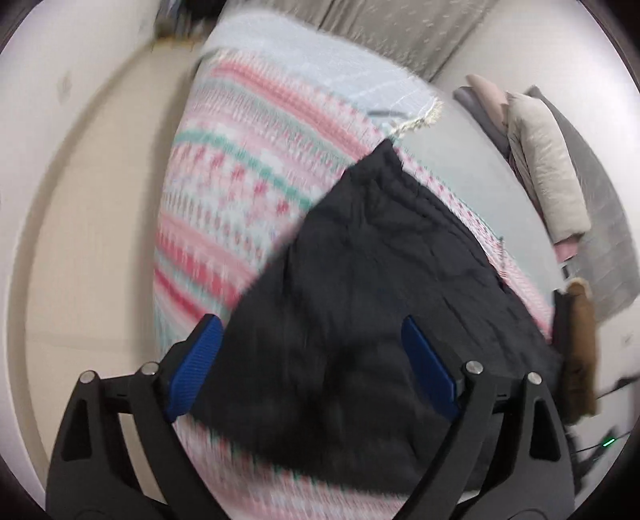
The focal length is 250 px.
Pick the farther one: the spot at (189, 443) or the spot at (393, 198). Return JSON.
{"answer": "spot at (393, 198)"}
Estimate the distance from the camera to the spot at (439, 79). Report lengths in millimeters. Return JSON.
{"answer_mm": 1666}
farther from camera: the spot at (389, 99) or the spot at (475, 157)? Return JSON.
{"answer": "spot at (475, 157)"}
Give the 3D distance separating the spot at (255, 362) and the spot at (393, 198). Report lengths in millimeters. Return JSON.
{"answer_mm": 232}
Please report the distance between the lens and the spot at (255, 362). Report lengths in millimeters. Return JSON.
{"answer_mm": 153}
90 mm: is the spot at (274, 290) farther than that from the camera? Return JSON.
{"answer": true}
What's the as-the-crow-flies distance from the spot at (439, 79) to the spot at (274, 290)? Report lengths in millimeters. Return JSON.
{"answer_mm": 2583}
